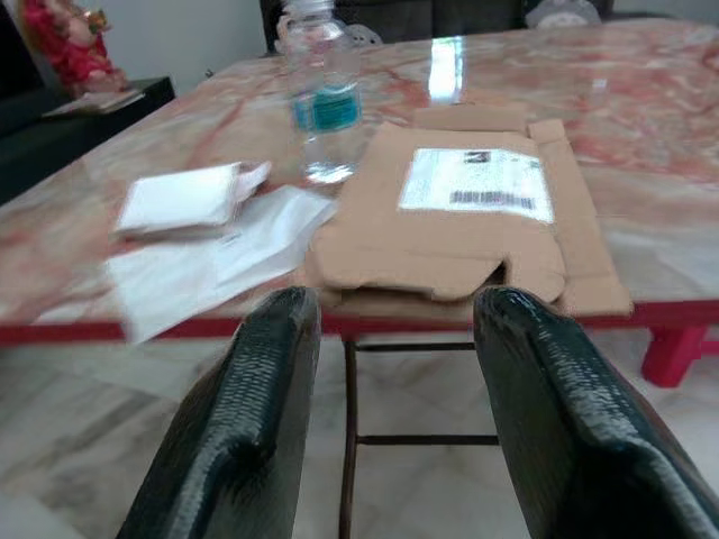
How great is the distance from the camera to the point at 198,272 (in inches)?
10.92

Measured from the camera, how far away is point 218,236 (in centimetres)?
31.0

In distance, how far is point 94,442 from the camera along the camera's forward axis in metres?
1.038

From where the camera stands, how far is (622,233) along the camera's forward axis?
27.4 centimetres

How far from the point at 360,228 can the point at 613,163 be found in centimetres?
22.1

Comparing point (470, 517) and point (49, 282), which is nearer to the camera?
point (49, 282)

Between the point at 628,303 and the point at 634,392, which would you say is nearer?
the point at 634,392

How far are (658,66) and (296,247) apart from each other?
0.589m

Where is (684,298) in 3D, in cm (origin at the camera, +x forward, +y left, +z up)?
(22.9, -16.3, -1.6)

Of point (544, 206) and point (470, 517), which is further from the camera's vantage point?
point (470, 517)

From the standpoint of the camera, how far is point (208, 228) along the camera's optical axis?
12.47 inches

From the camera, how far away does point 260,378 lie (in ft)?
0.202

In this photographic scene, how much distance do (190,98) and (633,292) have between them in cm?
69.6

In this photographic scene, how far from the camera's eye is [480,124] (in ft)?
1.431

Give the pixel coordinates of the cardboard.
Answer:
(448, 237)

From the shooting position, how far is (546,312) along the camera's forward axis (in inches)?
3.07

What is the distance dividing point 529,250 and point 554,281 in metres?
0.026

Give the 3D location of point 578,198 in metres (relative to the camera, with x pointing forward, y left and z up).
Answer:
(0.297, -0.140, 0.045)
